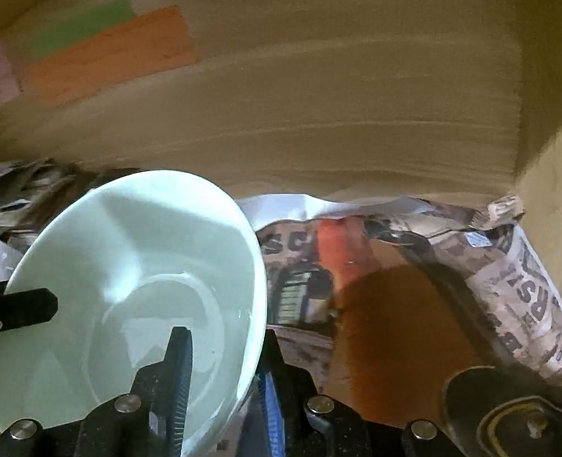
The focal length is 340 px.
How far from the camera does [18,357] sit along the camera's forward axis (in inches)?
4.89

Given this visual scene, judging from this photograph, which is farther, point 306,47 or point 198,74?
point 198,74

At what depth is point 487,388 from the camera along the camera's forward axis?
0.650 feet

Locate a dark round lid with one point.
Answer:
(522, 432)

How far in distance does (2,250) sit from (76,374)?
0.255 metres

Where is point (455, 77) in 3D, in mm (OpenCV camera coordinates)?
(167, -139, 265)

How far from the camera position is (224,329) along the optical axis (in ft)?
0.466

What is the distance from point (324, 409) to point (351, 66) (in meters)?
0.283

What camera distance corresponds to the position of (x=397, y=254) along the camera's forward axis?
33.7cm

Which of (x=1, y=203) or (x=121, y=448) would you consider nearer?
(x=121, y=448)

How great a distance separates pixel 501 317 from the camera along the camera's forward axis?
244 mm

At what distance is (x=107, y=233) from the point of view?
0.527ft

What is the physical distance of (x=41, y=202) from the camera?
307 mm

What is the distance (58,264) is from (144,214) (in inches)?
2.21

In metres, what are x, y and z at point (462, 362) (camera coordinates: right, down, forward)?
(0.144, 0.096, 0.221)

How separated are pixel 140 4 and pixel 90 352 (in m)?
0.302

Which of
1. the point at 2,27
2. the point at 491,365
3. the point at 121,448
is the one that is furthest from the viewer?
the point at 2,27

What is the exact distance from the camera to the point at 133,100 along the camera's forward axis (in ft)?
1.048
